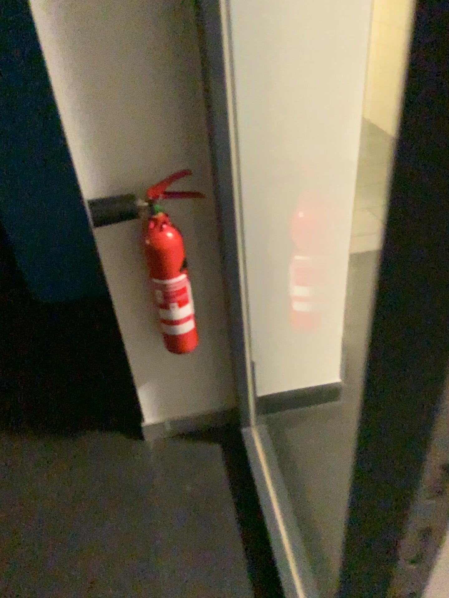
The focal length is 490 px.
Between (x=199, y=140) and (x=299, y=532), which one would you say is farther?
(x=299, y=532)

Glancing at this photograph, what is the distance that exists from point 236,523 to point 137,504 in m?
0.31

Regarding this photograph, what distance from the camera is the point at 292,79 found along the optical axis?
3.69 ft

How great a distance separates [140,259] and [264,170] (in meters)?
0.39

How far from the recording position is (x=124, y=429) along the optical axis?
1748 mm

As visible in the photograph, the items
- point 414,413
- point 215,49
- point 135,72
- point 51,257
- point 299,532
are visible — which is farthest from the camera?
point 51,257

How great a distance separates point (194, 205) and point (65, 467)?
1.00 m

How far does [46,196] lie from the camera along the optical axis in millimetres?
2104

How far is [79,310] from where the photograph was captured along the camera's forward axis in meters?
2.36

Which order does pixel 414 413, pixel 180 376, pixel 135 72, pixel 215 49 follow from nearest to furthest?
1. pixel 414 413
2. pixel 215 49
3. pixel 135 72
4. pixel 180 376

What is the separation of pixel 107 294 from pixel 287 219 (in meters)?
0.57

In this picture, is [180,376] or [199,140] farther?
[180,376]

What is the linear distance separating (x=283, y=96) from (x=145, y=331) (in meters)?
0.75

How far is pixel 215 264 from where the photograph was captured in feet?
4.48

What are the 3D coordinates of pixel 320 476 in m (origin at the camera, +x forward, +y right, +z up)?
(1.52, 0.30, -0.57)

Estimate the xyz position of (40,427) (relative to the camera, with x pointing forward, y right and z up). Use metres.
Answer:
(1.79, -0.67, -0.49)

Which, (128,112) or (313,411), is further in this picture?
(313,411)

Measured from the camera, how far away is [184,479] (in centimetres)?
157

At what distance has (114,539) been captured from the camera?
142 cm

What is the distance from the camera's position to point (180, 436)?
1.71m

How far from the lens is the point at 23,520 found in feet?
4.91

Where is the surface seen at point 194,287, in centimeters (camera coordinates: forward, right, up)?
(138, -8, 1)

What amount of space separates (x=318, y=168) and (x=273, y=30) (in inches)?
13.9
